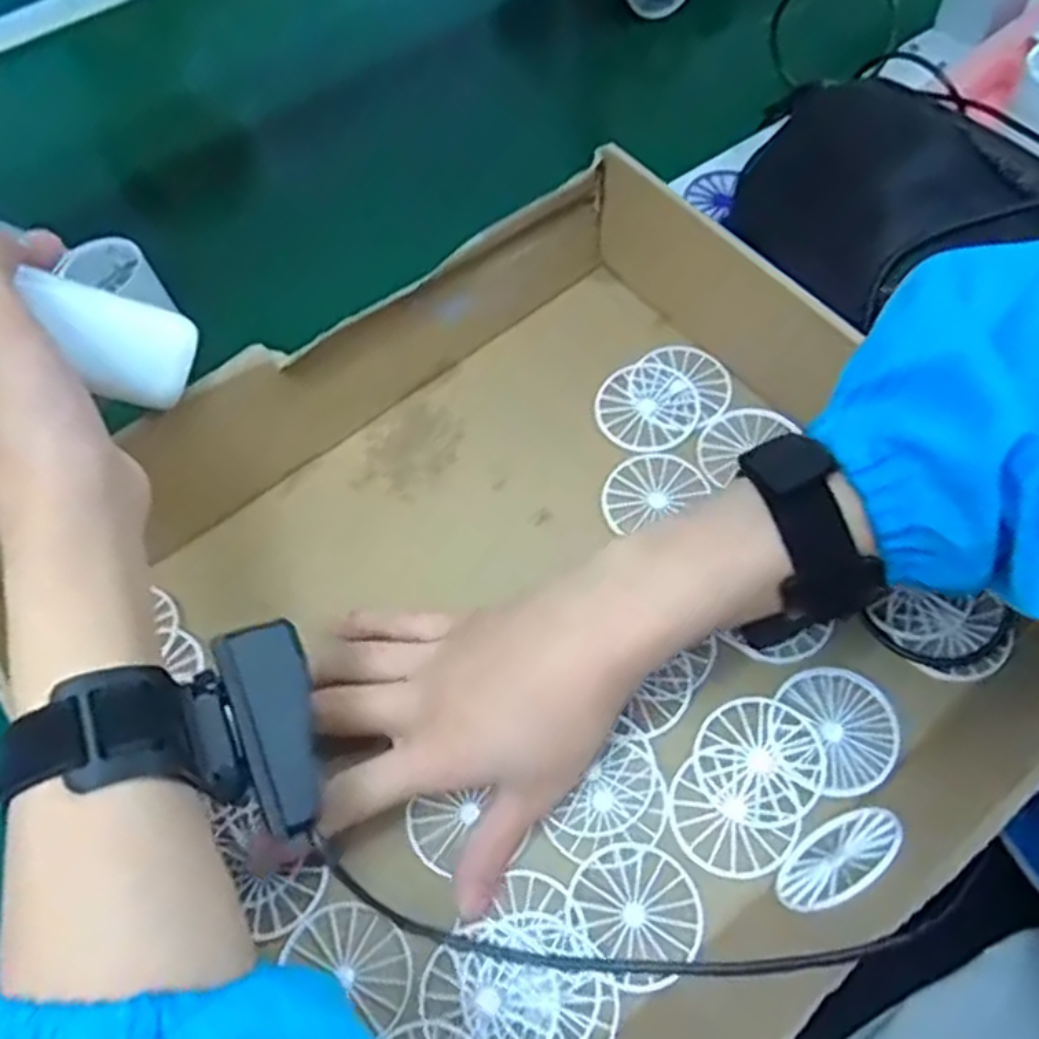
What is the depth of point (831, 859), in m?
0.33
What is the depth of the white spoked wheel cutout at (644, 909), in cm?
34.2
